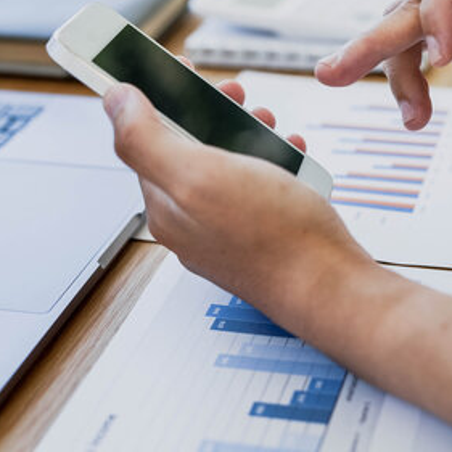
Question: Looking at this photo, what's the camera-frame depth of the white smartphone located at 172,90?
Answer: 0.531 m

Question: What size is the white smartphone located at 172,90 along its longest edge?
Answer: 0.121 m

